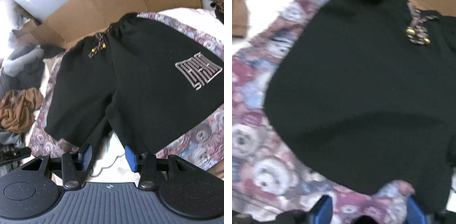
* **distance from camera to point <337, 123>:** 286 millimetres
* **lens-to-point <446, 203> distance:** 253 millimetres
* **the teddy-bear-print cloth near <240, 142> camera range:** 225 millimetres
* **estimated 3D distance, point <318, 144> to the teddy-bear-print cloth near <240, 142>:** 85 millimetres
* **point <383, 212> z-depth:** 186 millimetres
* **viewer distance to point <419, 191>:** 249 millimetres
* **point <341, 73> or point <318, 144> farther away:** point <341, 73>
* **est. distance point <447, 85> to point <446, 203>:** 210 millimetres
